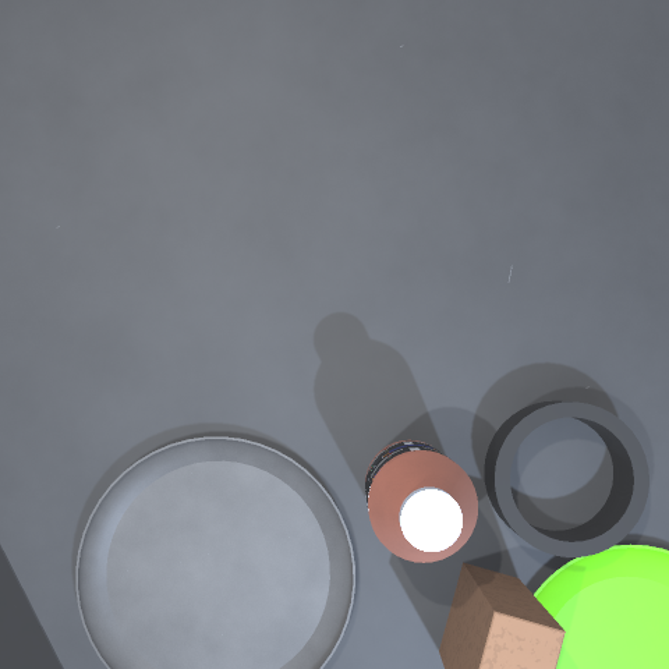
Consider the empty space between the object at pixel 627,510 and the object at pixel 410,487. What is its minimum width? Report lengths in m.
about 0.020 meters

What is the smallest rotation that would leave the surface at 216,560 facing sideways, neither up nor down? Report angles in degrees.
about 90 degrees

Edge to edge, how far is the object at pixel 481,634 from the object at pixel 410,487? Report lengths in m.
about 0.032 meters

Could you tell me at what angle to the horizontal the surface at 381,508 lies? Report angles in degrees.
about 65 degrees

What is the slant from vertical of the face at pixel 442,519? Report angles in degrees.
about 90 degrees

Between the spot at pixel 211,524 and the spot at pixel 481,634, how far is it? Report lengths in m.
about 0.206 meters

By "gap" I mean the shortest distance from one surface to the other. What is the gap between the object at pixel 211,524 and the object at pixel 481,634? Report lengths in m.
about 0.063 meters

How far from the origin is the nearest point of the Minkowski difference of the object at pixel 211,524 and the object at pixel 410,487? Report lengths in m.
about 0.019 meters

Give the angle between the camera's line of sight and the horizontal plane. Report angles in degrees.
about 87 degrees

